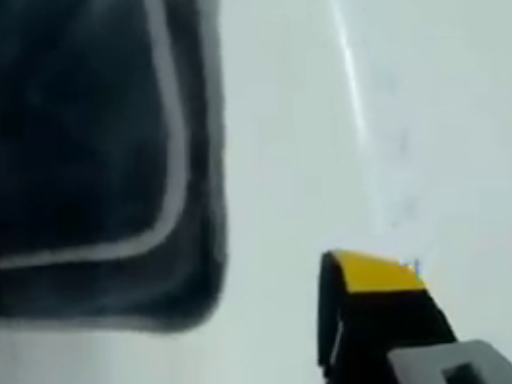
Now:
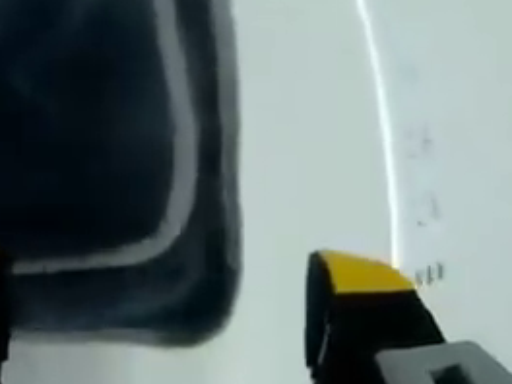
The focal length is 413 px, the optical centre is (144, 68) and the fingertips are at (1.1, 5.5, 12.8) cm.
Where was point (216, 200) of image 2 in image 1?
[205, 199]
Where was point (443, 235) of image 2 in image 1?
[420, 234]
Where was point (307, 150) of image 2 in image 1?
[289, 154]
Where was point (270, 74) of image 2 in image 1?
[254, 85]
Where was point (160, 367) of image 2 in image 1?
[152, 351]
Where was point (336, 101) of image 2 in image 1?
[316, 109]
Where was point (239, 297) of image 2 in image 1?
[226, 285]
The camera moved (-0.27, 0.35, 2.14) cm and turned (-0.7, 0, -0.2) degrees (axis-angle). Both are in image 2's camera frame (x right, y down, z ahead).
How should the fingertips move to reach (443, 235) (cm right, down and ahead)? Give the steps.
Same point in image 1: (420, 234)
Lens distortion: too large to triangulate
Estimated depth: about 18.9 cm
Right of the camera: about 18.3 cm
Down from the camera: about 10.3 cm
Offset = (right, down, depth) - fingertips = (18.3, 10.3, 18.9) - (1.1, 5.5, 12.8) = (17.2, 4.8, 6.1) cm
Between the fingers? no
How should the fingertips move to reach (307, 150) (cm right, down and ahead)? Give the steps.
Same point in image 1: (289, 154)
Lens distortion: too large to triangulate
Estimated depth: about 19.3 cm
Right of the camera: about 8.2 cm
Down from the camera: about 4.1 cm
Offset = (right, down, depth) - fingertips = (8.2, 4.1, 19.3) - (1.1, 5.5, 12.8) = (7.1, -1.4, 6.5) cm
Between the fingers? no
